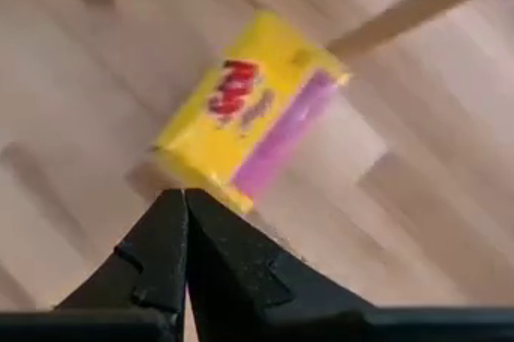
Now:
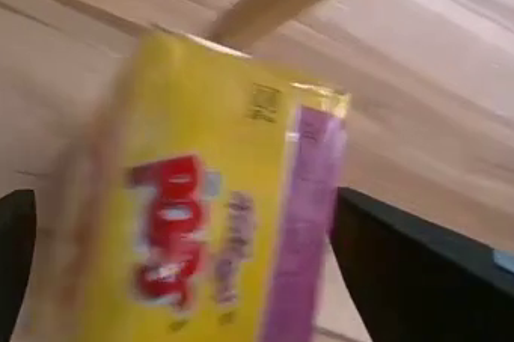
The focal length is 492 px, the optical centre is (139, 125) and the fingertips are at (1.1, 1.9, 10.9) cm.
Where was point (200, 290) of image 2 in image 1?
[234, 119]
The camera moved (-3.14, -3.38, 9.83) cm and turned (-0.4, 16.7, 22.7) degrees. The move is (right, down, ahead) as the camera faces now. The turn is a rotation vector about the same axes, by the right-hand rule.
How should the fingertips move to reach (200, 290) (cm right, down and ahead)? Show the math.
Match in image 1: (234, 119)
Lens distortion: small
With the camera's turn undone = (234, 119) rotated by (0.4, -16.7, -22.7) degrees = (83, 108)
Parallax in y = 108 - 290 = -182 px
Pixels from centre = 108 - 125 = -17 px
Depth = (focal length * move down - pixels from centre * move ahead) / parallax = (492 * (-3.38) - (-17) * 9.83) / (-182) = (-1662.96 - (-167.11)) / (-182) = -1495.85 / (-182) = 8.2 cm
Right of the camera = (x - centre x) * depth / focal length = (200 - 139) * 8.2 / 492 = 1.0 cm
Down from the camera = (y - centre y) * depth / focal length = (290 - 125) * 8.2 / 492 = 2.7 cm
Offset = (right, down, depth) - fingertips = (1.0, 2.7, 8.2) - (1.1, 1.9, 10.9) = (-0.1, 0.8, -2.7) cm
Between the fingers? maybe
